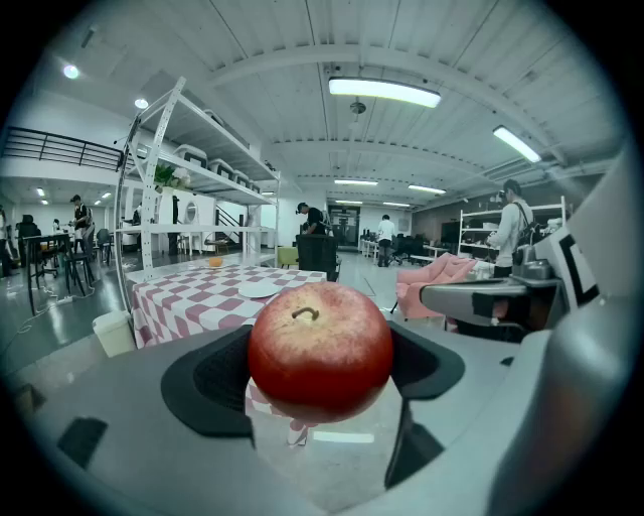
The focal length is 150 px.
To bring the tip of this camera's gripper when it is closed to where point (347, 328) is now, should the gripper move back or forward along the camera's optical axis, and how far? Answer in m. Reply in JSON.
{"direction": "back", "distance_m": 0.030}

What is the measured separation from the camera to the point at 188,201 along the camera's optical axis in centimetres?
325.1

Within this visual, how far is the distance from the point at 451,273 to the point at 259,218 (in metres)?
2.950

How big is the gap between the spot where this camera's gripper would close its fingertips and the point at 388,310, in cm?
219.1

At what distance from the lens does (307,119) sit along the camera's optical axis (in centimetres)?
205.7

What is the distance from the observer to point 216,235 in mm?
3575

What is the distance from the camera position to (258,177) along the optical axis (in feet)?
7.108

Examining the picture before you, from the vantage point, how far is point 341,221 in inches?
221.67

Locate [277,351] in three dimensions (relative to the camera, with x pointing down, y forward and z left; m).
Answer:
(0.053, 0.073, 0.024)

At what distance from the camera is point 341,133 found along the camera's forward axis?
7.977 feet

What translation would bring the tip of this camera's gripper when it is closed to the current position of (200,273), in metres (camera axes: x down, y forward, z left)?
(0.050, 0.592, 0.664)

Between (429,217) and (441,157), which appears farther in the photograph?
(429,217)

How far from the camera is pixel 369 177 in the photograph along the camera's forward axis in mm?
4601

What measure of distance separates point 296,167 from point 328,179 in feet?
3.905

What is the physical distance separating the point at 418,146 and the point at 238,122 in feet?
10.863

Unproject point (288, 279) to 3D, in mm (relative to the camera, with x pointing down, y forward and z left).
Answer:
(124, 736, 161)

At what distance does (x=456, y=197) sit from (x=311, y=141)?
5.307 meters

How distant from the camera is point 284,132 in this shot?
2.426m

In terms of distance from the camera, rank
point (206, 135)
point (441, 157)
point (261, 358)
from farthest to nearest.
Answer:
1. point (441, 157)
2. point (206, 135)
3. point (261, 358)

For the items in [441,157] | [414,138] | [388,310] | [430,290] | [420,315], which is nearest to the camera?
[430,290]

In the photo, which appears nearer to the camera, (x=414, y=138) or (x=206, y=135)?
(x=206, y=135)

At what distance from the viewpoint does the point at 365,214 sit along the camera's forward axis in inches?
221.67

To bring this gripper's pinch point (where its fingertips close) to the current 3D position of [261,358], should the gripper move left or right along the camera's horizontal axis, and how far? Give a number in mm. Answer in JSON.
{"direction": "left", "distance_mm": 43}

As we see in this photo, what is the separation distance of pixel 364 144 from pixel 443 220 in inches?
183.96

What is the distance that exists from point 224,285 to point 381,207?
602.2 cm

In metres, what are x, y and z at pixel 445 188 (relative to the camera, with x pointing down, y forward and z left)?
(-2.365, 4.324, -4.470)

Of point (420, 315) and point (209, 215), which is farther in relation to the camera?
point (209, 215)
